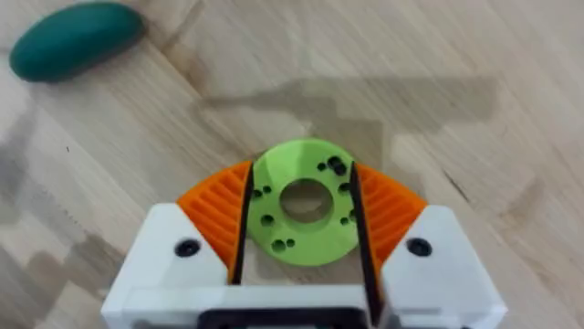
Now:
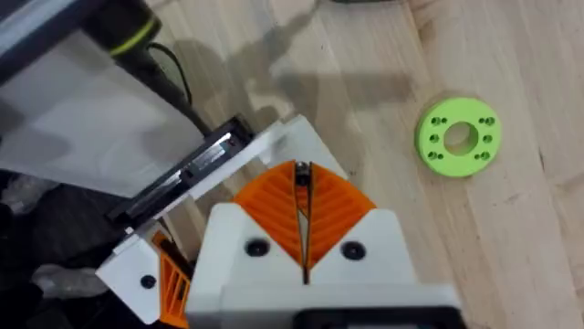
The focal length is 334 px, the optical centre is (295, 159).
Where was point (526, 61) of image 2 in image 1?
[358, 56]
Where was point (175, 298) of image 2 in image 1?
out of view
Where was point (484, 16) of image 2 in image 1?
[266, 18]
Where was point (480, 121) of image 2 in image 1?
[324, 169]
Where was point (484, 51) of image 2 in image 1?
[289, 66]
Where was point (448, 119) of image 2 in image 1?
[274, 186]
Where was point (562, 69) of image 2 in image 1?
[419, 46]
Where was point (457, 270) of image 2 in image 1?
out of view
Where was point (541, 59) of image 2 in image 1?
[380, 44]
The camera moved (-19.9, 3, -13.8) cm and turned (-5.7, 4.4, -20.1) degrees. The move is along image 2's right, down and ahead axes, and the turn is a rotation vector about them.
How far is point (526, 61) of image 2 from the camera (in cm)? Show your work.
Same point in image 1: (358, 56)
Lens distortion: small
Corrected for the turn = (358, 56) rotated by (5.7, -4.4, 20.1) degrees = (372, 45)
Disparity in x = 372 - 526 = -154 px
Pixels from centre = 372 - 295 = 77 px
Depth = (focal length × move right - pixels from centre × move ahead) / disparity = (334 × (-19.9) - 77 × (-13.8)) / (-154) = (-6646.6 - (-1062.6)) / (-154) = -5584 / (-154) = 36.3 cm
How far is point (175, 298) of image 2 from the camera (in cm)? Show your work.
Same point in image 1: out of view, so can't triangulate
Estimated depth ≈ 23.7 cm
